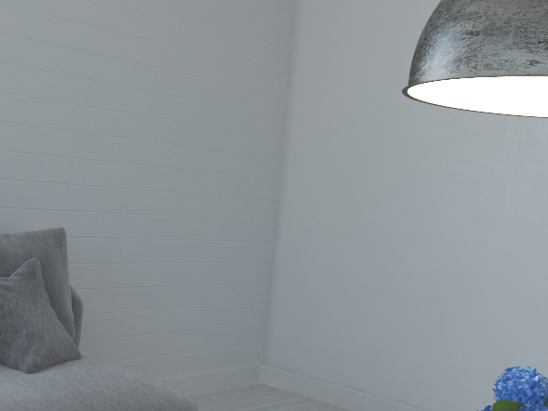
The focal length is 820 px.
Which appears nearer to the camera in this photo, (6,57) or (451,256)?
(6,57)

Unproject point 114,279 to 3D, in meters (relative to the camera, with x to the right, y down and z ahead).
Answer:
(-0.94, 0.44, 4.82)

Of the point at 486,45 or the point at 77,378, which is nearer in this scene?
the point at 486,45

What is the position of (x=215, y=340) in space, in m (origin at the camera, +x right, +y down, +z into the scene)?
(-0.40, 0.91, 5.52)

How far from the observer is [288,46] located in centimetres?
586

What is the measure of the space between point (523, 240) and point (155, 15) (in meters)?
2.49

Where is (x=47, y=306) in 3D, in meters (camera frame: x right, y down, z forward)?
(-1.02, 0.46, 3.66)

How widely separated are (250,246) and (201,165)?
2.47 feet

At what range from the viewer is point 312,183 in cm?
570

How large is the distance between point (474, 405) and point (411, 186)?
4.47 ft

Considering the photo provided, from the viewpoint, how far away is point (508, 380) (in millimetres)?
1668

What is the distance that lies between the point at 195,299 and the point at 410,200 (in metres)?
1.51

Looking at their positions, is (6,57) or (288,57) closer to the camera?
(6,57)

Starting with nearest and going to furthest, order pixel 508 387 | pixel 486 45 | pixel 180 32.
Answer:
pixel 486 45 < pixel 508 387 < pixel 180 32

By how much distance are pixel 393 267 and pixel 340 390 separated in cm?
90

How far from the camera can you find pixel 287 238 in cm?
581

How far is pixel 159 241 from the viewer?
5.07 m

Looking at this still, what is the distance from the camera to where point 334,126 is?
5598mm

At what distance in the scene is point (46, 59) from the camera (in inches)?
172

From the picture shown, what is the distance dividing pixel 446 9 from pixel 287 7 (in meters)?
4.42

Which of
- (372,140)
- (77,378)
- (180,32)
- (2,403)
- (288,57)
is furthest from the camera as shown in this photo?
(288,57)

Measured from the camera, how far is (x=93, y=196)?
4660 mm

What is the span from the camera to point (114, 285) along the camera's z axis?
483 cm
